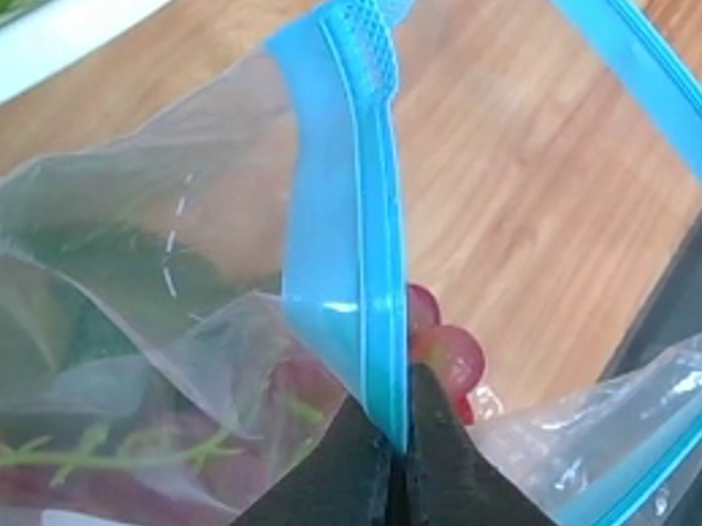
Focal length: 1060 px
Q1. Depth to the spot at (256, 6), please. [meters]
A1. Close to 0.32 m.

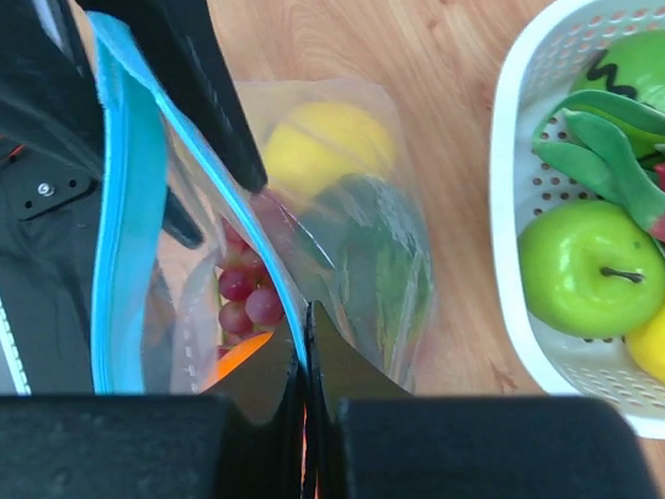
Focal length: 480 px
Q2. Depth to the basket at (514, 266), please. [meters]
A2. Close to 0.25 m.

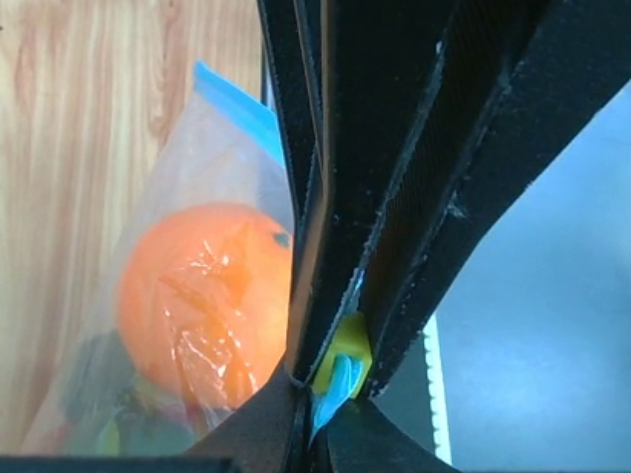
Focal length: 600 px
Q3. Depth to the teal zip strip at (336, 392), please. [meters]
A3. Close to 0.10 m.

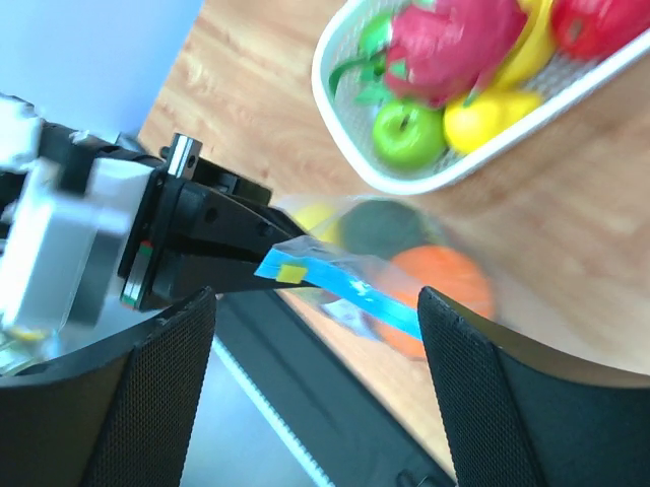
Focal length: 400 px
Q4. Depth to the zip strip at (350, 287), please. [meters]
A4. Close to 0.21 m.

